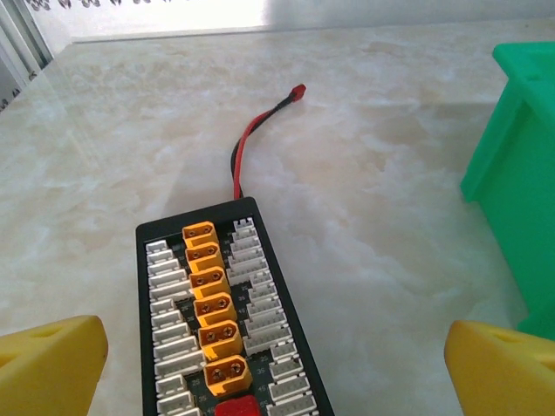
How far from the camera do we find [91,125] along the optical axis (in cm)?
28.9

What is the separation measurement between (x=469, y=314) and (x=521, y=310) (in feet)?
0.081

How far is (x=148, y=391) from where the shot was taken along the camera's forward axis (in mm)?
129

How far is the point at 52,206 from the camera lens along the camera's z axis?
0.225 meters

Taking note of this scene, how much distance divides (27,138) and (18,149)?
0.015 meters

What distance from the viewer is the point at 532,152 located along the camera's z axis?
0.151 m

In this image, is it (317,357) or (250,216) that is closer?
(317,357)

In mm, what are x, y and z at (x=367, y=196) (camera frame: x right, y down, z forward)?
(57, -7, 216)

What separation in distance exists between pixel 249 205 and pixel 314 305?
64mm

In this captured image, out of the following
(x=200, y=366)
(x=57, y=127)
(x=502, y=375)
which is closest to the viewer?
(x=502, y=375)

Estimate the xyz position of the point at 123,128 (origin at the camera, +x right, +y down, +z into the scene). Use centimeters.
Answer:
(-12.8, -6.6, 28.2)

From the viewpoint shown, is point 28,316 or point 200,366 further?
point 28,316

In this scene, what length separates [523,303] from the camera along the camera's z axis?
6.45 inches

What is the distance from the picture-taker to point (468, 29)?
375 millimetres

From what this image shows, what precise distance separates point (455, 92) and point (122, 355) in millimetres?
311

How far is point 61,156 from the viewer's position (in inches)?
10.30

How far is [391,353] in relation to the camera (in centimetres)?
15.2

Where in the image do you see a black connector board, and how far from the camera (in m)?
(226, 323), 0.136 m
